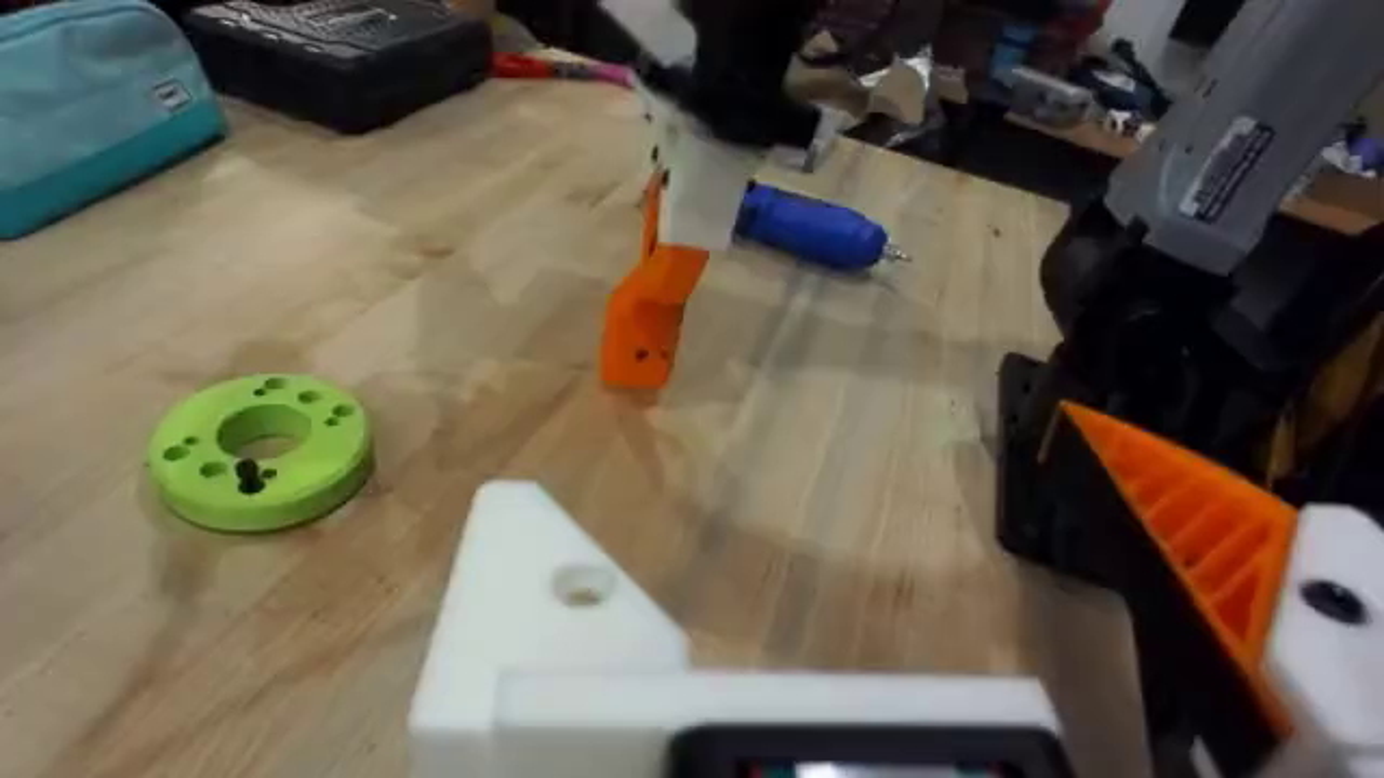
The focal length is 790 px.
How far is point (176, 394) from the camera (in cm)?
38.7
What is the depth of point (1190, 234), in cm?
36.6
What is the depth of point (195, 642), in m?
0.29
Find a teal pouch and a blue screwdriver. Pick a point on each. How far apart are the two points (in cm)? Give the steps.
Teal pouch: pixel (85, 98), depth: about 49.6 cm
Blue screwdriver: pixel (814, 223), depth: about 61.3 cm
Gap across the image: about 48.2 cm
Depth gap = 61.3 - 49.6 = 11.7 cm
Total distance = sqrt(gap across the image^2 + depth gap^2) = sqrt(48.2^2 + 11.7^2) = 49.6 cm
